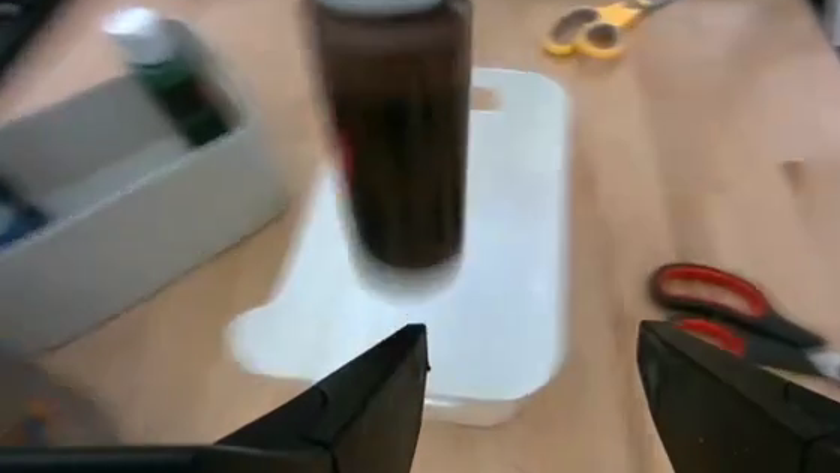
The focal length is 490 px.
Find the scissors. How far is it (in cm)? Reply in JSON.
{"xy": [744, 329], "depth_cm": 28.1}
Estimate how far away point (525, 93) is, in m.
0.292
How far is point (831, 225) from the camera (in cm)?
32.7
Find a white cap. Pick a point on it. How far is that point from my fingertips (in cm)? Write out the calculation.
Where the fingertips would meet: pixel (529, 337), depth ≈ 11.0 cm
White cap: pixel (135, 24), depth ≈ 27.6 cm
Ahead = object depth - fingertip depth = 27.6 - 11.0 = 16.6 cm
Right of the fingertips ≈ -21.0 cm
Down from the fingertips ≈ -15.0 cm
Distance = sqrt(ahead^2 + right^2 + down^2) = sqrt(16.6^2 + (-21.0)^2 + (-15.0)^2) = 30.7 cm
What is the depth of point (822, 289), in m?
0.302
